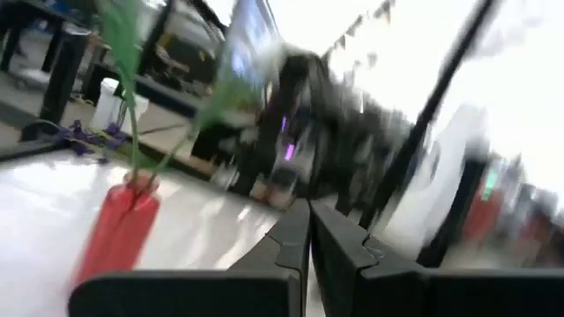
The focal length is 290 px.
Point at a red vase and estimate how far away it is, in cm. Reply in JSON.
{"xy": [124, 223], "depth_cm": 28.8}
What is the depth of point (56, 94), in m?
2.140
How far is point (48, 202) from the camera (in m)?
0.412
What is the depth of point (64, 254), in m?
0.341
